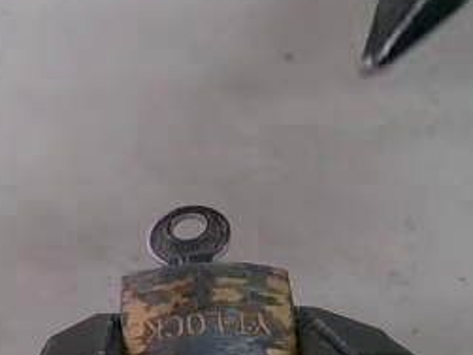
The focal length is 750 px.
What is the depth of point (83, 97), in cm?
21.3
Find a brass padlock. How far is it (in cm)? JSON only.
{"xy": [212, 337], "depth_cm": 9.0}
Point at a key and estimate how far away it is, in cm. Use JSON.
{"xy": [189, 233], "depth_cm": 11.0}
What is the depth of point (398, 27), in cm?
13.5
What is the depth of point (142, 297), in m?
0.097
